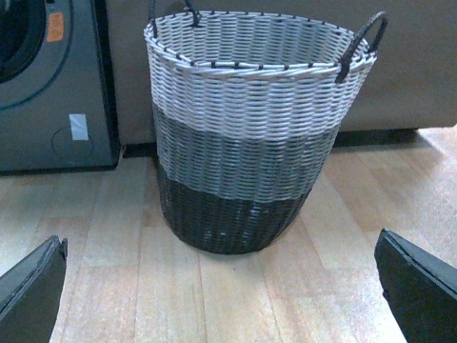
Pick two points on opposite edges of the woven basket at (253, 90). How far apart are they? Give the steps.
True span ≈ 52.8 cm
Opposite edges: (230, 252), (267, 13)
Span in the image = √((267 − 230)² + (252 − 13)²) = 242 px
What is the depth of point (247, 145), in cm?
63.9
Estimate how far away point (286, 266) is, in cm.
76.8
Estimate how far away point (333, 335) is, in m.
0.626
